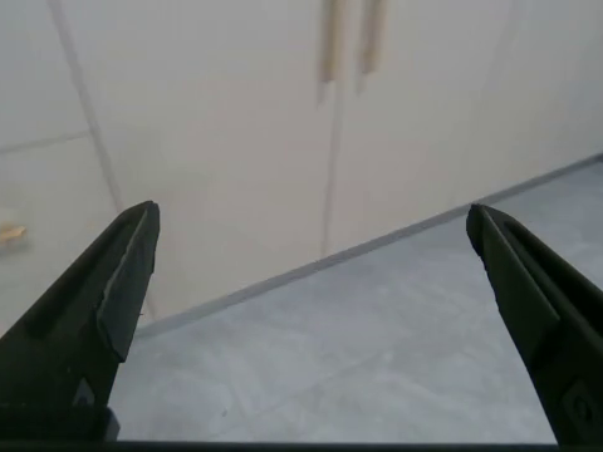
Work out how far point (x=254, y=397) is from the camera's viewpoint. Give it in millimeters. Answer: ~877 millimeters
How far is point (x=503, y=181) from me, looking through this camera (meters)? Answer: ~1.337 meters
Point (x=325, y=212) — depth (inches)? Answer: ~38.5 inches
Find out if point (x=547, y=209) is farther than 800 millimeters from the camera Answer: Yes
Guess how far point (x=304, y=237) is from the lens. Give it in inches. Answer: ~39.3 inches
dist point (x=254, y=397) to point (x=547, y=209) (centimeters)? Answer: ~113.2 centimeters
